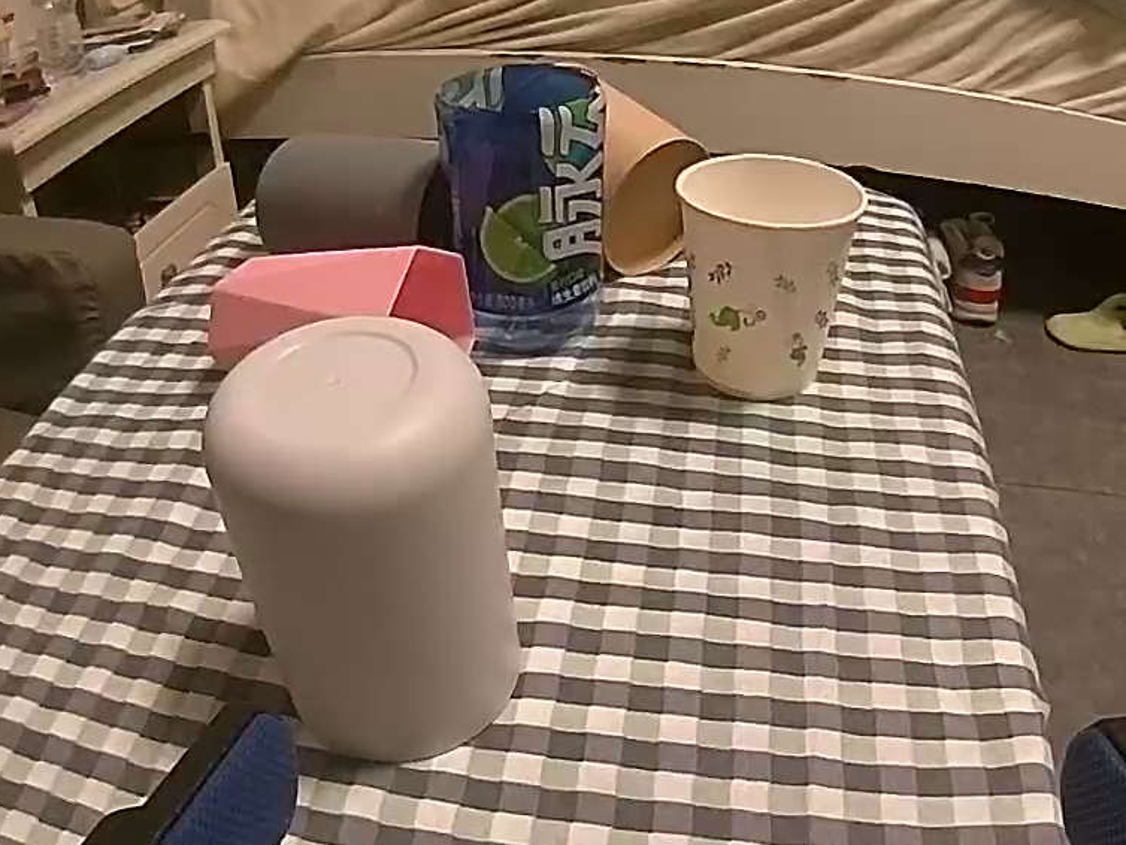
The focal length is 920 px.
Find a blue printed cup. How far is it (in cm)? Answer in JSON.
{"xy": [524, 205], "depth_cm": 34.0}
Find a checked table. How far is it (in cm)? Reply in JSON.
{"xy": [686, 642], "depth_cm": 27.0}
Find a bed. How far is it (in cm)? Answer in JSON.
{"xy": [760, 0], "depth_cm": 114.9}
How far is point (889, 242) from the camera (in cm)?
48.6
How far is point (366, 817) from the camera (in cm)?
21.7
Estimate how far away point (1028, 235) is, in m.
1.563
